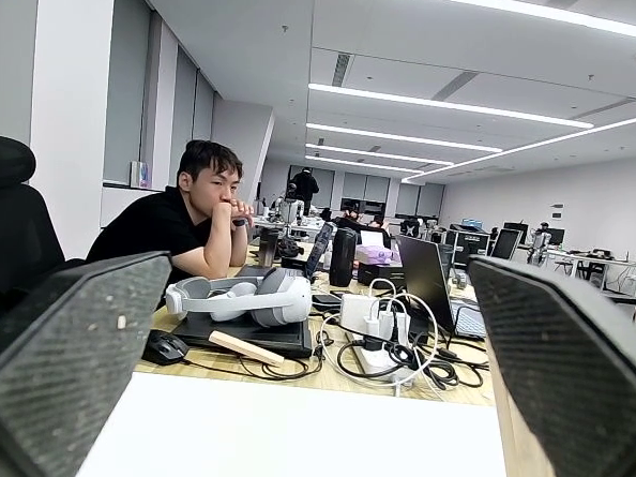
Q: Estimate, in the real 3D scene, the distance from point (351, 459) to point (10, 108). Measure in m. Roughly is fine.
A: 1.59
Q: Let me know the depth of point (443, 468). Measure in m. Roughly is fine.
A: 0.35
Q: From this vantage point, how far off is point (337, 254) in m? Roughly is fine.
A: 1.20
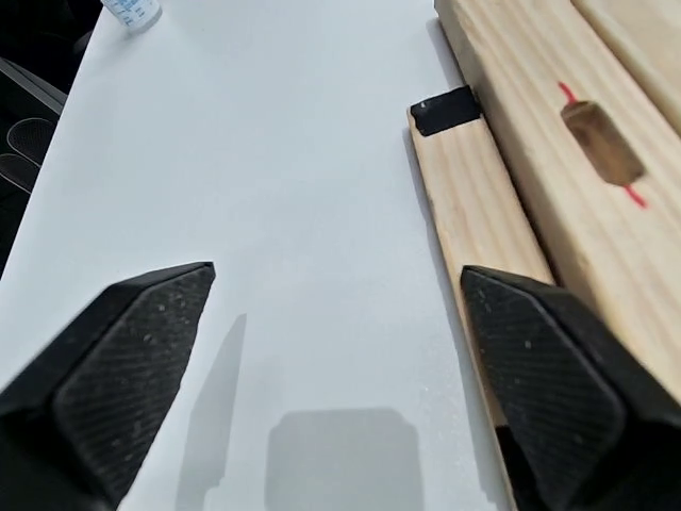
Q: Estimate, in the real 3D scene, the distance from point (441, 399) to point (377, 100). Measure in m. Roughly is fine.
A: 0.14
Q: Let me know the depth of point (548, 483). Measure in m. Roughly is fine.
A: 0.06
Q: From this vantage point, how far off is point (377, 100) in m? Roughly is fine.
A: 0.16
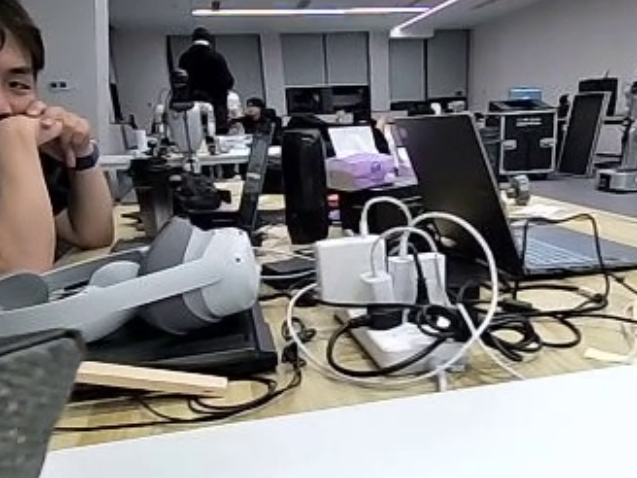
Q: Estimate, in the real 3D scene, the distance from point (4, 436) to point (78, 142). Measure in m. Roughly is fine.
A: 1.04
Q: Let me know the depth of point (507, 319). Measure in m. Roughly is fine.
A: 0.68
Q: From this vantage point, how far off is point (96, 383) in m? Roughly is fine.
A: 0.52
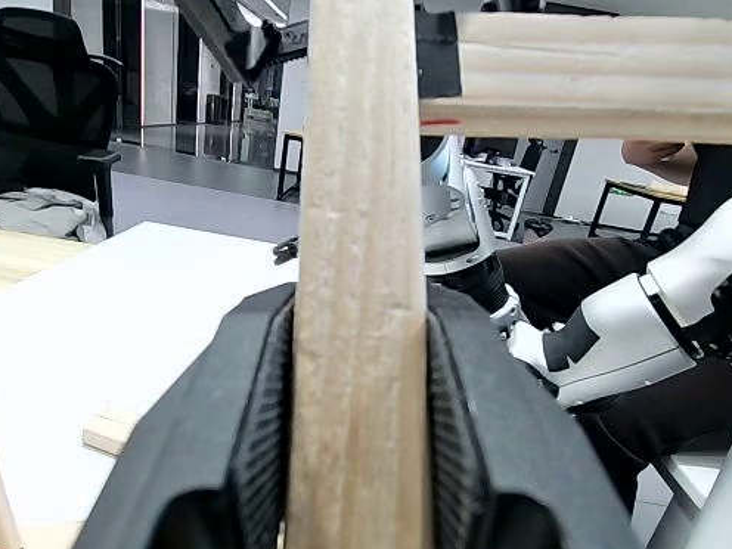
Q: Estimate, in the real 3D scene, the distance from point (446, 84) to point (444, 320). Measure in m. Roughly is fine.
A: 0.07
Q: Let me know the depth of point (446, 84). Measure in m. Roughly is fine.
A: 0.11
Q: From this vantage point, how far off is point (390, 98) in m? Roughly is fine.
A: 0.09
